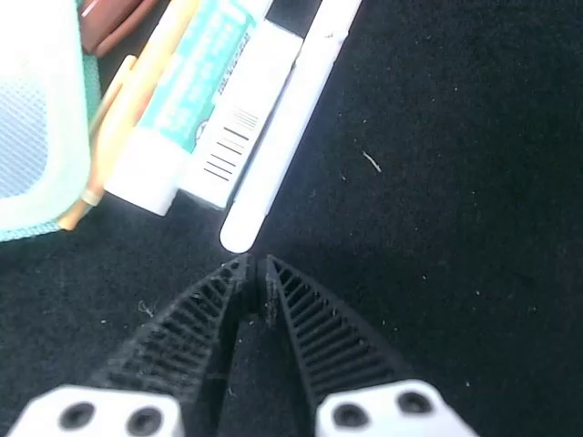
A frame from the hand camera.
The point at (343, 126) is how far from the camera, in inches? roughly 5.7 in
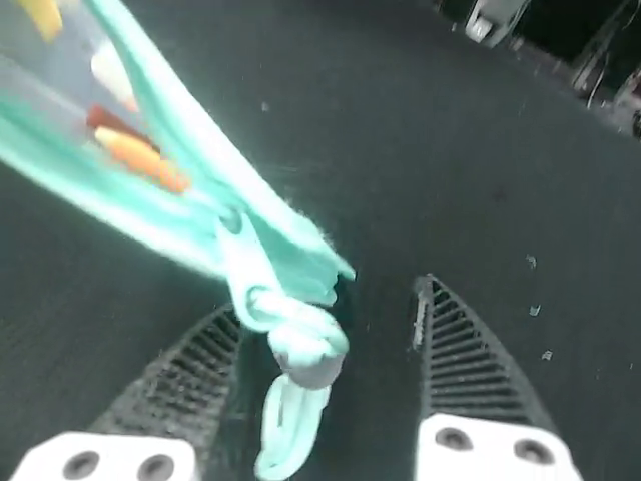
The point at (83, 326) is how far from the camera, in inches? roughly 10.1 in
